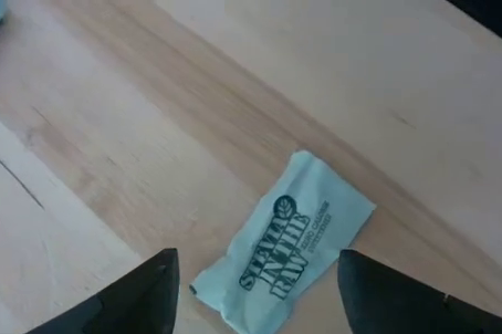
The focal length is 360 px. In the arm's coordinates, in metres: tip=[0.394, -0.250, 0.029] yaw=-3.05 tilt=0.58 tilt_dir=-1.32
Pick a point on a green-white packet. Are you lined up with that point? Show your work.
Green-white packet: at (311, 214)
Going straight down, the gripper lands at: (261, 266)
Error right in the image ≈ 0.018 m
Error up in the image ≈ 0.016 m
Image right, in the arm's axes = (cos(yaw), sin(yaw)) = (cos(-3.05), sin(-3.05)) = (-0.996, -0.091)
Image up, in the arm's axes = (-sin(yaw), cos(yaw)) = (0.091, -0.996)
Move = error right × image right + error up × image up = 0.018 × (-0.996, -0.091) + 0.016 × (0.091, -0.996) = (-0.016, -0.018) m
Goal = tip + move = (0.394, -0.250) + (-0.016, -0.018) = (0.378, -0.268) m
Distance to move = √((-0.016)² + (-0.018)²) = 0.024 m
Lined up (within 0.02 m)? 0.024 ≥ 0.02, so no
